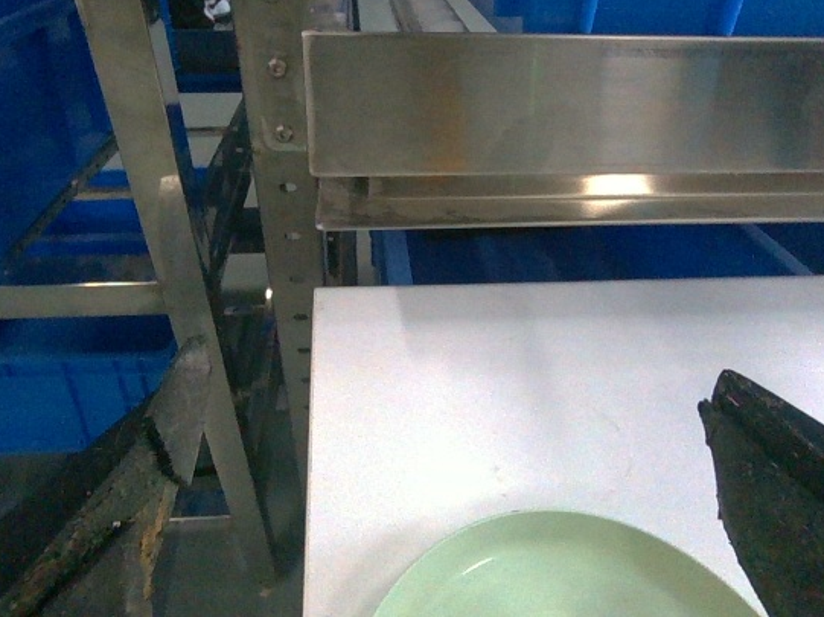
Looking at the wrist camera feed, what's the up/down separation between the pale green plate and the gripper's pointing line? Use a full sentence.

The end-effector-frame vertical offset from the gripper line to the pale green plate comes out to 18.3 centimeters down.

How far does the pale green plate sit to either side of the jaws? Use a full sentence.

The sideways correction needed to align the end effector with the pale green plate is 5.7 centimeters to the right.

